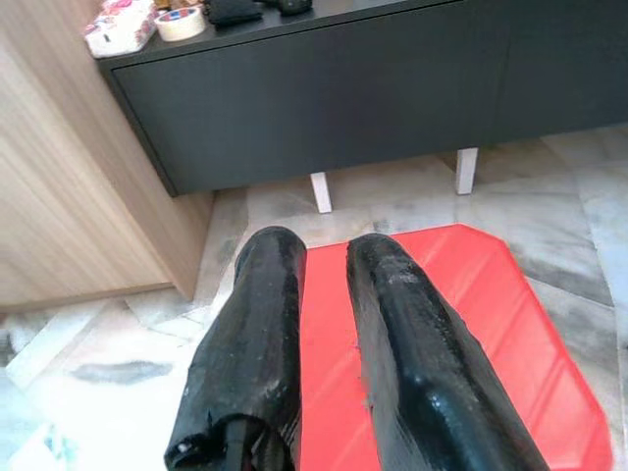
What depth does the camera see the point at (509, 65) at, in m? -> 0.806
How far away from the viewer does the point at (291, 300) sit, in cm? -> 6.8
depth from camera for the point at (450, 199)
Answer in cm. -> 114.0
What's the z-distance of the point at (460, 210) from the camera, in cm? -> 110.1
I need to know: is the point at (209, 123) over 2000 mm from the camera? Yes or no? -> no
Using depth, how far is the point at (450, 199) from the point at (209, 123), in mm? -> 694
